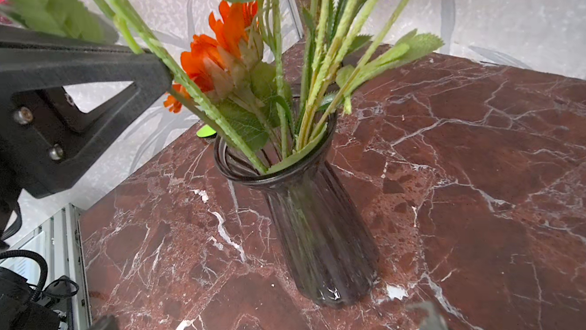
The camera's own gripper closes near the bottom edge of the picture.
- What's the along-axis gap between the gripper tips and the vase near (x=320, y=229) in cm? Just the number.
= 13.8
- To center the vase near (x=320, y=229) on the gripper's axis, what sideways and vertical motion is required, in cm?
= 4.4 right; 7.6 down
